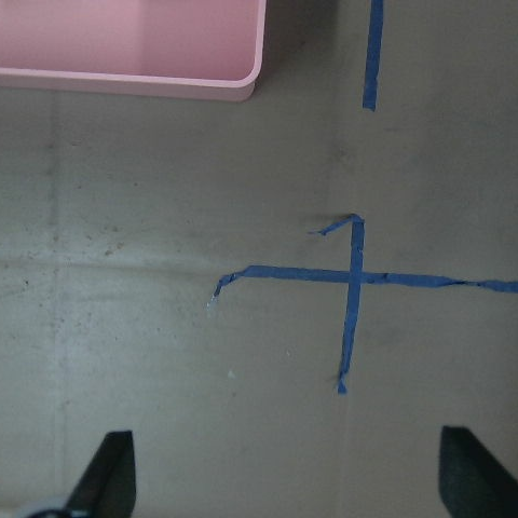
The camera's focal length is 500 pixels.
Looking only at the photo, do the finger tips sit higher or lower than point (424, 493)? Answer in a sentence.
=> In the photo, the finger tips appear higher than point (424, 493).
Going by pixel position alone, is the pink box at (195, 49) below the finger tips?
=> No.
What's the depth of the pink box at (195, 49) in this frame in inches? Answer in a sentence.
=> The z-distance from the camera to the pink box is 15.6 inches.
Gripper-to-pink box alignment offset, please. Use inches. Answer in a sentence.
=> The sideways and vertical offset from the gripper's axis to the pink box is 2.1 inches left and 7.7 inches up.
